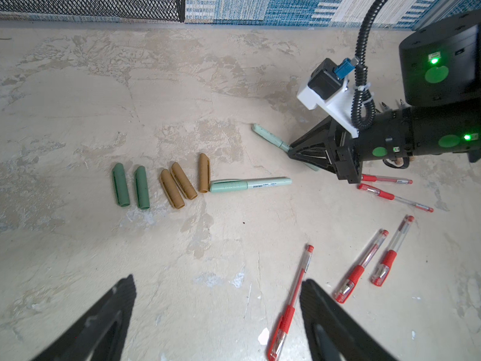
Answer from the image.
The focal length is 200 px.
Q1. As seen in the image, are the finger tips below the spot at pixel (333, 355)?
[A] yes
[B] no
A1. [B] no

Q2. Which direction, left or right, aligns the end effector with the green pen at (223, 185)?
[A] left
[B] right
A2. [B] right

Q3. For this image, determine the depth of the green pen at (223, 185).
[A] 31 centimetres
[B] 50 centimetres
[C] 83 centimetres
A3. [A] 31 centimetres

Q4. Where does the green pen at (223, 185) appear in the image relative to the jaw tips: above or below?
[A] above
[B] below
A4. [A] above

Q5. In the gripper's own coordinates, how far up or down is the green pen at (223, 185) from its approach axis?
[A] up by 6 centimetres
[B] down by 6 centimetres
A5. [B] down by 6 centimetres

